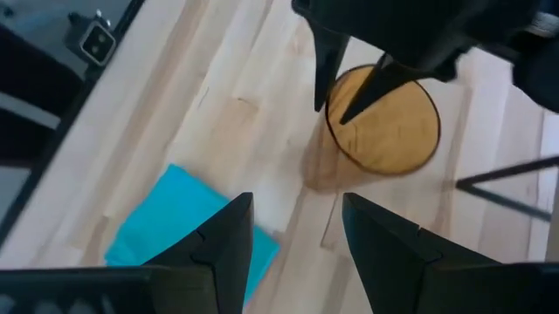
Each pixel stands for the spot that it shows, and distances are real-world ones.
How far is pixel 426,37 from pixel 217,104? Approximately 0.322 metres.
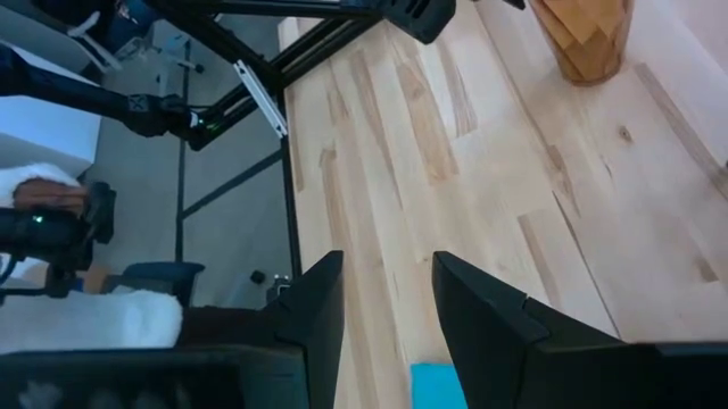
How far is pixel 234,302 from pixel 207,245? Approximately 0.489 metres.
